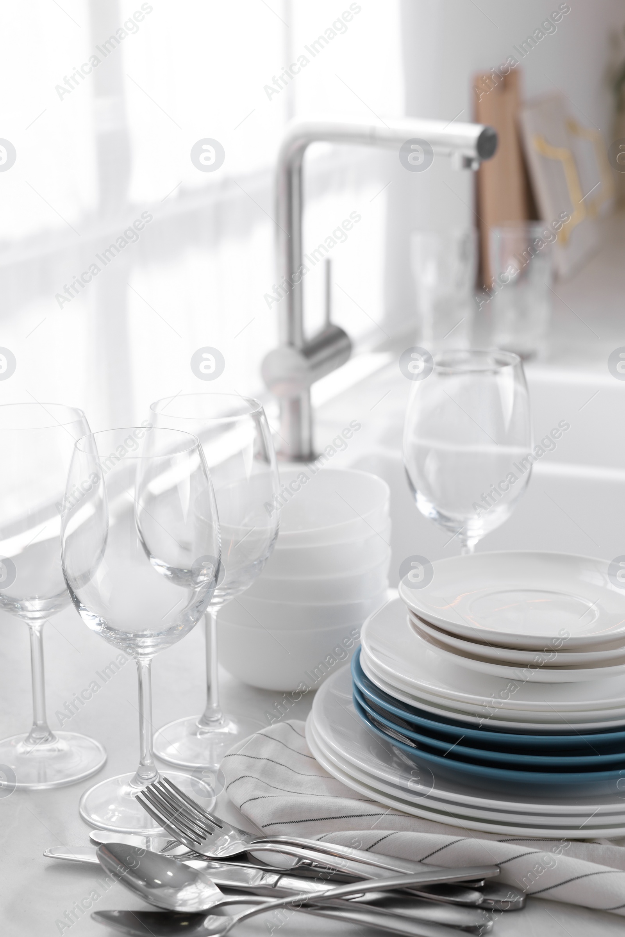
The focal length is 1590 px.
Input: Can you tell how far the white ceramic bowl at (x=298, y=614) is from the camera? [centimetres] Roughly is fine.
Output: Roughly 97 centimetres
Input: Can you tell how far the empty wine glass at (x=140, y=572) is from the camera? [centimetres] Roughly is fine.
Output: Roughly 82 centimetres
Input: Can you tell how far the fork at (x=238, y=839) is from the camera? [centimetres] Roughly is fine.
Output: Roughly 81 centimetres
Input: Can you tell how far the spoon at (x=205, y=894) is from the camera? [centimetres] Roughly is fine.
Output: Roughly 75 centimetres
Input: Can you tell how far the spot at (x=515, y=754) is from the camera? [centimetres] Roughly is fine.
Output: Roughly 81 centimetres
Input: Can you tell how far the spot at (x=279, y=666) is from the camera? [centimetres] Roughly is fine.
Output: Roughly 98 centimetres
